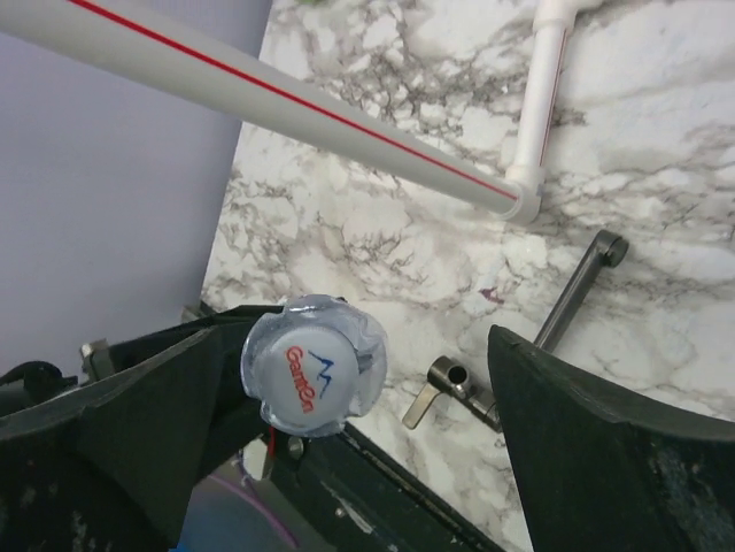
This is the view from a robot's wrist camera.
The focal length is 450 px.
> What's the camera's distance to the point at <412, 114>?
51 cm.
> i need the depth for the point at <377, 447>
51 cm.
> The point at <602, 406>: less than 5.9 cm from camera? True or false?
False.
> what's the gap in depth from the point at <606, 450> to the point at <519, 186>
29 cm.
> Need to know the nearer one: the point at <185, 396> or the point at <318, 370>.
The point at <185, 396>.
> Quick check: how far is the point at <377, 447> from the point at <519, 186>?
33 cm.
